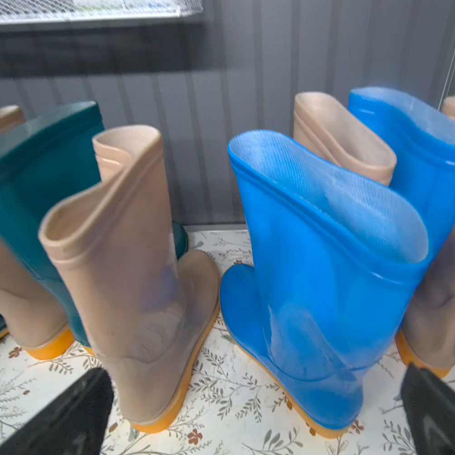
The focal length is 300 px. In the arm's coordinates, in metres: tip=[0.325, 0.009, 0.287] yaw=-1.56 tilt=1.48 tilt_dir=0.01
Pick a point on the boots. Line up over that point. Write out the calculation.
Boots: pixel (310, 283)
Going straight down, the gripper lands: below the picture
Gap right in the picture ~ 0.030 m
Gap up in the picture ~ 0.100 m
Picture right, in the arm's axes = (cos(yaw), sin(yaw)) = (cos(-1.56), sin(-1.56)) = (0.011, -1.000)
Picture up, in the arm's axes = (-sin(yaw), cos(yaw)) = (1.000, 0.011)
Move = gap right * picture right + gap up * picture up = 0.030 * (0.011, -1.000) + 0.100 * (1.000, 0.011) = (0.100, -0.029) m
New position = tip + move = (0.325, 0.009) + (0.100, -0.029) = (0.425, -0.020) m
Distance to move = sqrt(0.100**2 + (-0.029)**2) = 0.104 m
Lined up before the move (within 0.02 m)? 0.104 >= 0.02, so no
